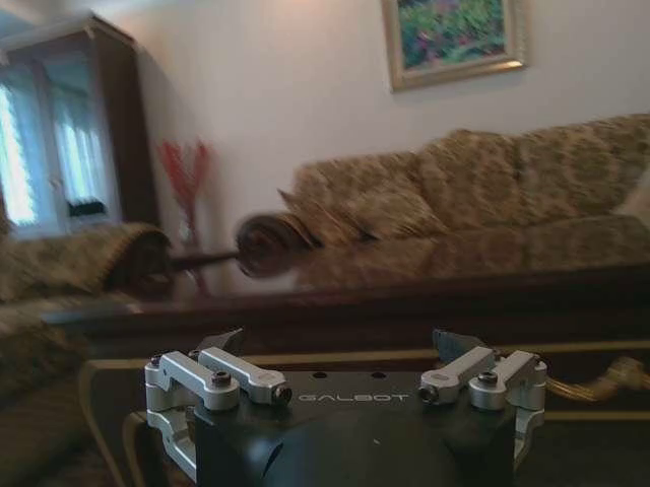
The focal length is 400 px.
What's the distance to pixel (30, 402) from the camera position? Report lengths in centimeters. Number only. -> 97.0
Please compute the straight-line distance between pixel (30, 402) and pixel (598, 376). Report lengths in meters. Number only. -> 1.183
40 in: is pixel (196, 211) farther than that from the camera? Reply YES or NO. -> YES
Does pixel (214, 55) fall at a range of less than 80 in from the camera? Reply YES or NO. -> NO
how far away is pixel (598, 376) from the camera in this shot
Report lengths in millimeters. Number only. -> 473
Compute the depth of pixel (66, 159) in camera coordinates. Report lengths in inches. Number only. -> 99.2
